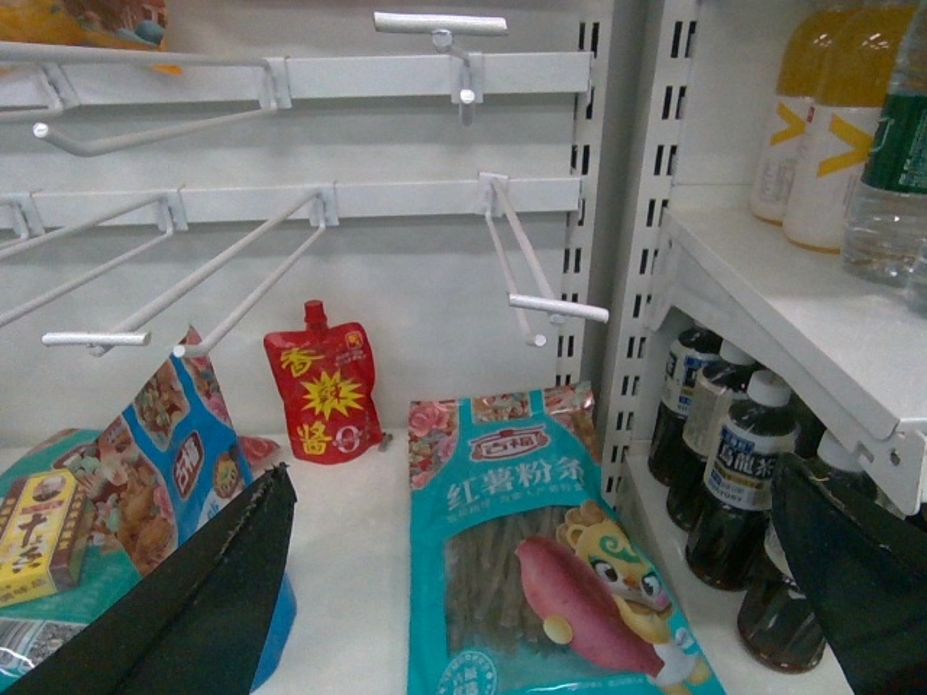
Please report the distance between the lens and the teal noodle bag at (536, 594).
approximately 16.1 in

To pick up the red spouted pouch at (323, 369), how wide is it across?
approximately 3.7 in

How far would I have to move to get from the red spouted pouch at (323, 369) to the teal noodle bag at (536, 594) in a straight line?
approximately 11.4 in

